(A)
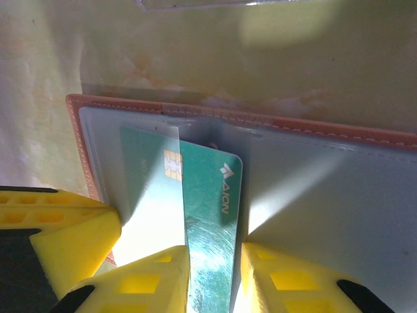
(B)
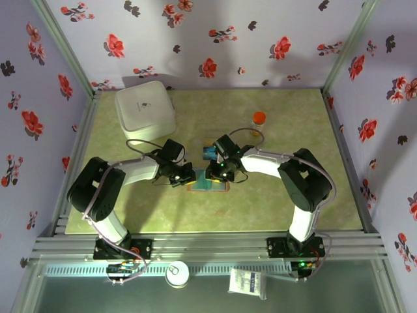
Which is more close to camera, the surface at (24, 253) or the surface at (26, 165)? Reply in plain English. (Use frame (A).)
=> Between the surface at (24, 253) and the surface at (26, 165), the one closer to the camera is the surface at (24, 253).
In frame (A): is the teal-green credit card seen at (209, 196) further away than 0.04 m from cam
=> yes
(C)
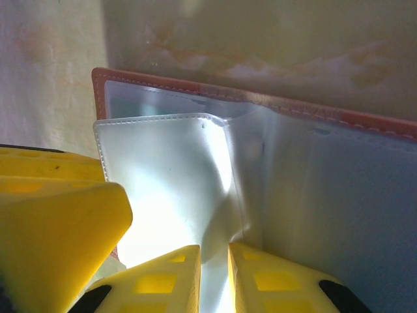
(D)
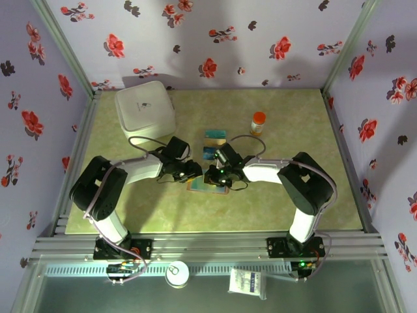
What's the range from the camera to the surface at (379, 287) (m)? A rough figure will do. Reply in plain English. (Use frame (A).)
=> The surface at (379, 287) appears at a camera distance of 0.08 m.
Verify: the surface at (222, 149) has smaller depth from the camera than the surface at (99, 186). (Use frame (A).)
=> yes
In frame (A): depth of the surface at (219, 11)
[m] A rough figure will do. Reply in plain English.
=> The surface at (219, 11) appears at a camera distance of 0.08 m.
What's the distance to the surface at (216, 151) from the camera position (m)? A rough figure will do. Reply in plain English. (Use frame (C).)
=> The range from the camera to the surface at (216, 151) is 0.08 m.
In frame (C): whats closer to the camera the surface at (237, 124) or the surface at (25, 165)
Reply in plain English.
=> Depth-wise, of the surface at (237, 124) and the surface at (25, 165), the nearer is the surface at (237, 124).
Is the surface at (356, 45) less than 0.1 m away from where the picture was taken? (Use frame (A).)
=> yes
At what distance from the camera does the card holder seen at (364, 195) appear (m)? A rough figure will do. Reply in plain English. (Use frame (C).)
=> The camera is separated from the card holder seen at (364, 195) by 0.06 m.
